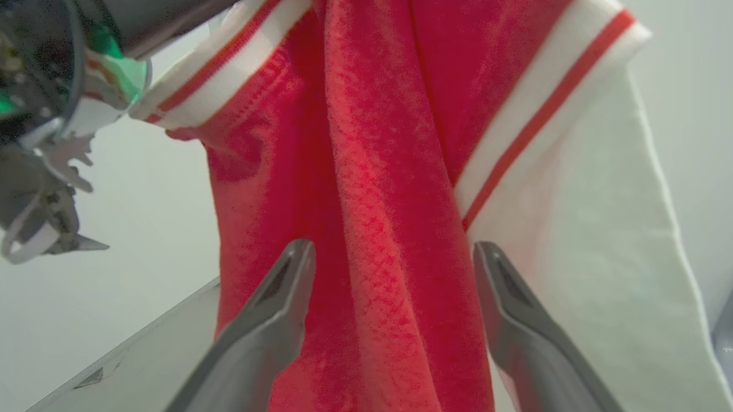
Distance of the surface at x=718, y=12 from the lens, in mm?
480 mm
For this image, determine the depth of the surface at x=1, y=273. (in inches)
21.5 in
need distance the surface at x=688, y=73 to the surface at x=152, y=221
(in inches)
34.1 in
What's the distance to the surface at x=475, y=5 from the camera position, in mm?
109 mm
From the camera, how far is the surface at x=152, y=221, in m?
0.713 m
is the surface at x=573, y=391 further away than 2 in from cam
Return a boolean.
True
